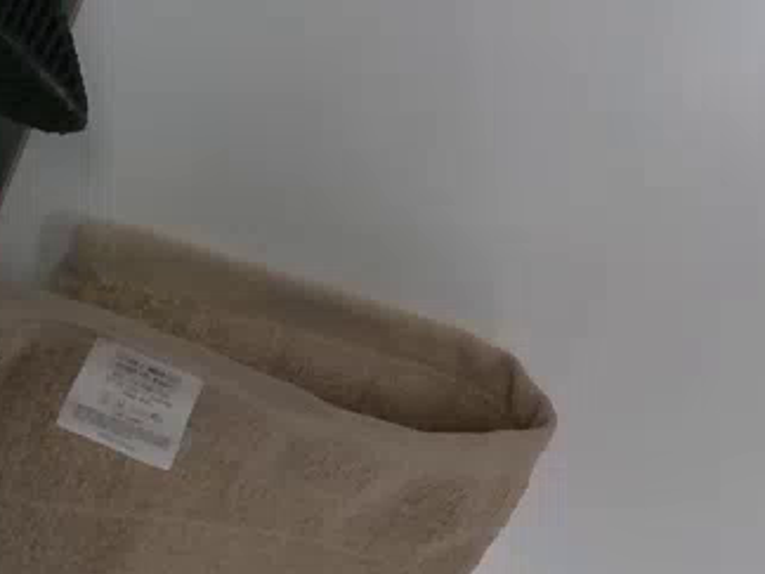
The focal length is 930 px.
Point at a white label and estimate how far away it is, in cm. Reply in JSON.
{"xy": [133, 400], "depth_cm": 24.2}
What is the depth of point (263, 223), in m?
0.238
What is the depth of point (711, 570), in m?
0.390
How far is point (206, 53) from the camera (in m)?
0.210
